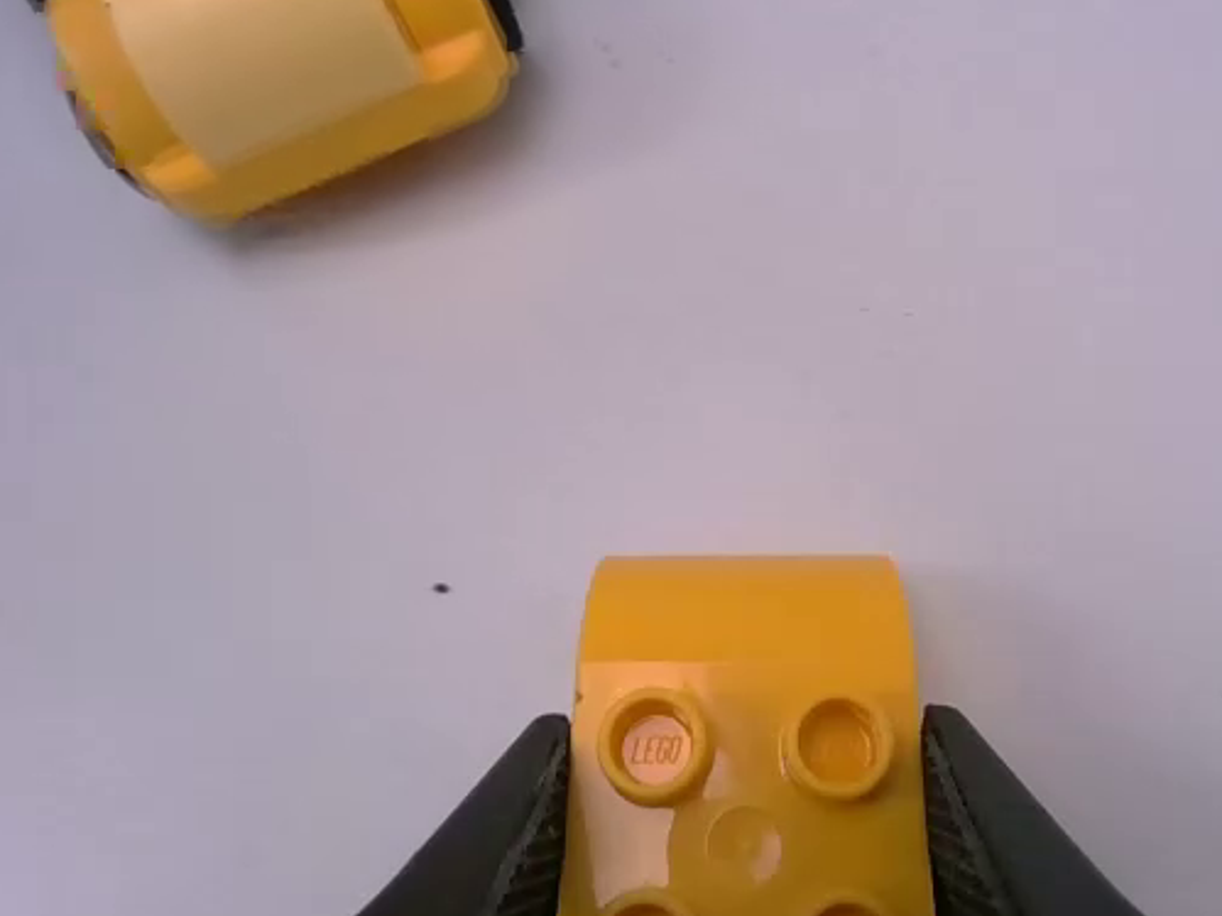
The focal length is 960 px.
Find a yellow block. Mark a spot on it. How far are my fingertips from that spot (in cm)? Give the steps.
Where the fingertips would meet: at (752, 767), depth ≈ 9.5 cm
Yellow block: at (745, 797), depth ≈ 8.5 cm
Ahead = object depth - fingertip depth = 8.5 - 9.5 = -1.0 cm
Right of the fingertips ≈ -0.1 cm
Down from the fingertips ≈ -0.1 cm
Distance = √(ahead² + right² + down²) = √((-1.0)² + (-0.1)² + (-0.1)²) = 1.0 cm
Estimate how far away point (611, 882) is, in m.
0.083
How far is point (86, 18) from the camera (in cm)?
12.0
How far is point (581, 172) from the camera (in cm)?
15.2
